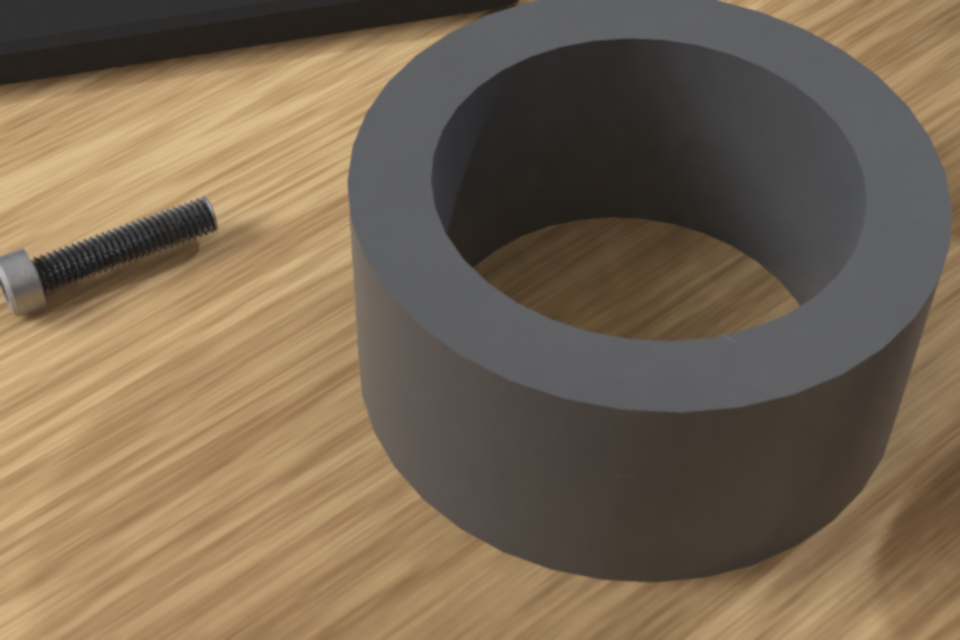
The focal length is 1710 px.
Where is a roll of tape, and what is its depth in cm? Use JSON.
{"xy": [618, 412], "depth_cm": 26.6}
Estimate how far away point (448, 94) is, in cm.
31.4
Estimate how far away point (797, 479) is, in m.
0.288
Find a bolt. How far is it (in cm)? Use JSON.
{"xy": [99, 253], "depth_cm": 34.0}
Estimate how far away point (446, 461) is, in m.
0.297
